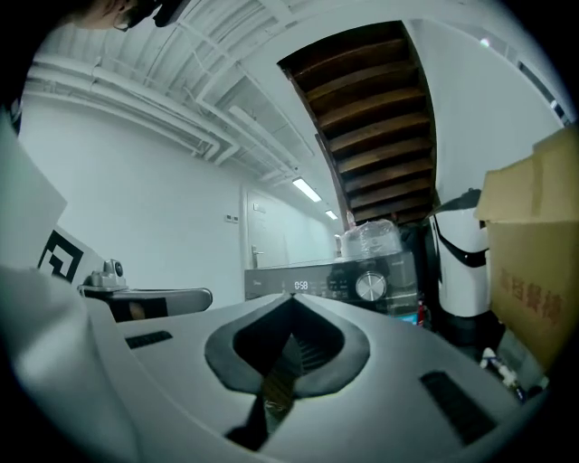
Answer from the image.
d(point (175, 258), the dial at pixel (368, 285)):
146.5 cm
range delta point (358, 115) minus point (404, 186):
-42.1 cm
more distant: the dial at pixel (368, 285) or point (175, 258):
Point (175, 258)
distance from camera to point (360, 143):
120.6 cm
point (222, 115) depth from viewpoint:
103.3 cm
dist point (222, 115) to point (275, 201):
178.1 cm
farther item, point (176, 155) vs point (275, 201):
Point (275, 201)
